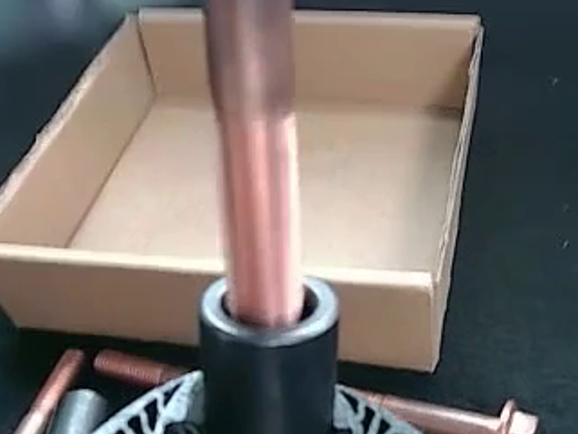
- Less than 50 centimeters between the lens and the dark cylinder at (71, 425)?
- yes
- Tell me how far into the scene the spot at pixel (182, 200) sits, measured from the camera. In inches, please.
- That's 13.5 inches.
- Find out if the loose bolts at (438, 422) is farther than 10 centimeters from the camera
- yes
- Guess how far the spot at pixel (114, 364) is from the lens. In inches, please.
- About 10.7 inches.
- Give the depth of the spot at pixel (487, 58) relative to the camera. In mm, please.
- About 414 millimeters.
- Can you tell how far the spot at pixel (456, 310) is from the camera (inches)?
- That's 11.5 inches.
